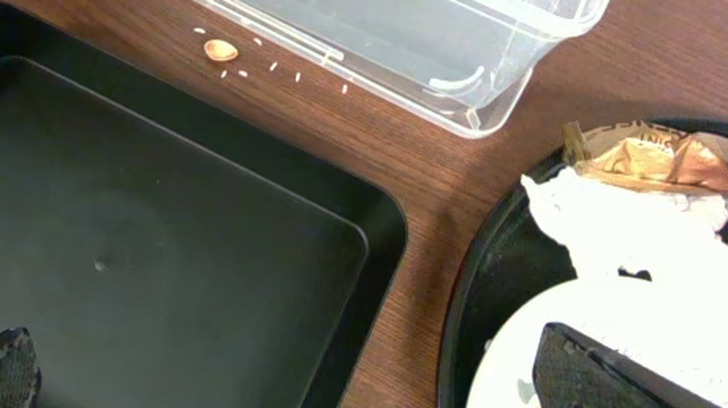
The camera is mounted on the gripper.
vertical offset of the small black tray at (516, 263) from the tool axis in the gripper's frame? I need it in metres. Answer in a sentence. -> For the arm to point straight at the small black tray at (516, 263), its up/down shift in the gripper's frame is 0.102 meters down.
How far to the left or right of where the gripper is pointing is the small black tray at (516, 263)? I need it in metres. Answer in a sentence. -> In the left-right direction, the small black tray at (516, 263) is displaced from the claw by 0.128 meters right.
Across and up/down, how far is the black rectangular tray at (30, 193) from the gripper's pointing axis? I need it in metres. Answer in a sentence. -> The in-plane displacement from the gripper axis to the black rectangular tray at (30, 193) amounts to 0.142 meters left and 0.062 meters down.
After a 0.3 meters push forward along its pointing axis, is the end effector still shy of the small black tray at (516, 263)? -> no
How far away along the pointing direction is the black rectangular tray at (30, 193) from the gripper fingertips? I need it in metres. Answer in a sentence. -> In the gripper's forward direction, the gap from the tips to the black rectangular tray at (30, 193) measures 0.175 meters.
